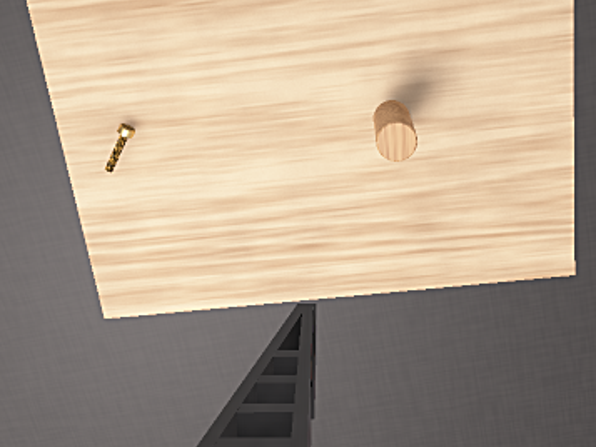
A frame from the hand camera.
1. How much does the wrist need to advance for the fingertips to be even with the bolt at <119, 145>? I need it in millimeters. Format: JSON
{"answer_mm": 356}
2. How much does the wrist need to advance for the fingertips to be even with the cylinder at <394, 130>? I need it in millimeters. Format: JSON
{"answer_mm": 294}
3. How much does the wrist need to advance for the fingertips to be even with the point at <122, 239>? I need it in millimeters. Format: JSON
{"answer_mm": 367}
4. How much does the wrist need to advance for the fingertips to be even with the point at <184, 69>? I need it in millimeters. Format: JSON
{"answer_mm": 363}
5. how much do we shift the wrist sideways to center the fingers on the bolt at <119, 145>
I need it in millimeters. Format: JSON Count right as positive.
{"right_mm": -185}
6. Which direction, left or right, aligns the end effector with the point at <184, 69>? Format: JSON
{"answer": "left"}
